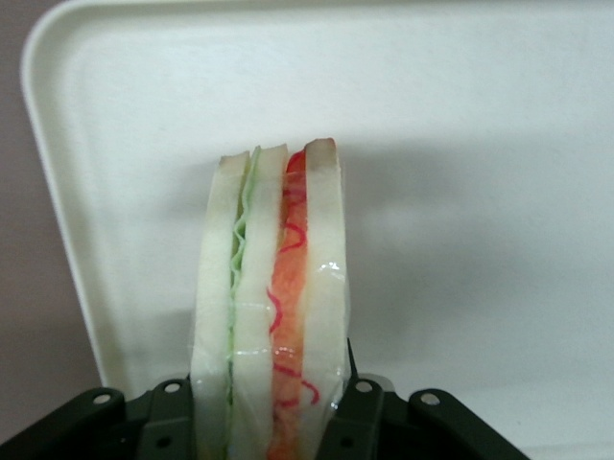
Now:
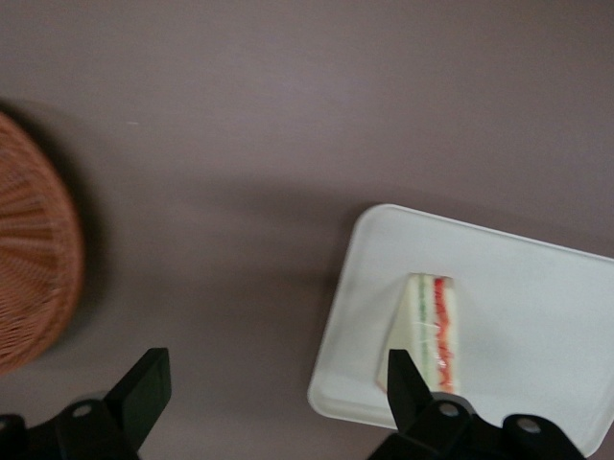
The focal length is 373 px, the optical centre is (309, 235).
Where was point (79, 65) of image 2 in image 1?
out of view
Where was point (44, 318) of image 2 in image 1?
out of view
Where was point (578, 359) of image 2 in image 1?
out of view
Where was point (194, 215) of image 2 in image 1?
out of view
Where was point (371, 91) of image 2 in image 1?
out of view
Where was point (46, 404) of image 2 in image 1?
out of view
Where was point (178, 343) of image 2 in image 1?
out of view
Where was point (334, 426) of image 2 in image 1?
out of view
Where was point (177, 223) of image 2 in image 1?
out of view
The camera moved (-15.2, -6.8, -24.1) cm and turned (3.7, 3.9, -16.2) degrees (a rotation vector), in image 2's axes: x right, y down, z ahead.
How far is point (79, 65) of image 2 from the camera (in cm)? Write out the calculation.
In image 1: out of view, so can't triangulate
Depth by eye ≈ 35.1 cm
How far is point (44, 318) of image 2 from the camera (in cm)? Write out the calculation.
In image 1: out of view, so can't triangulate
Depth by eye ≈ 37.3 cm
